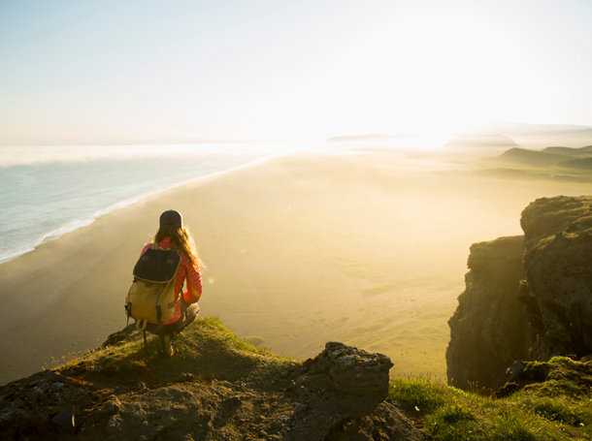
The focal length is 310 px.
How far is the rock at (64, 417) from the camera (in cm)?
346.5
